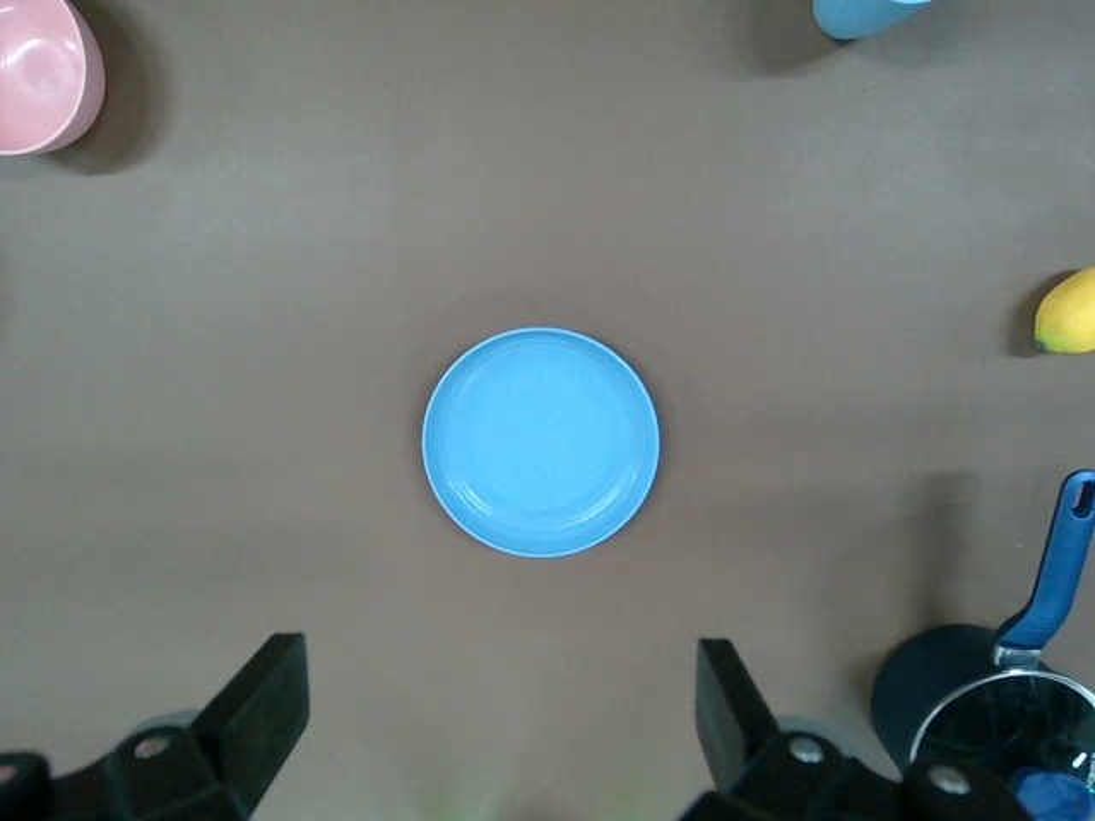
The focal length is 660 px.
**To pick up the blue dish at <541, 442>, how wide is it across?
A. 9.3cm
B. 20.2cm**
B

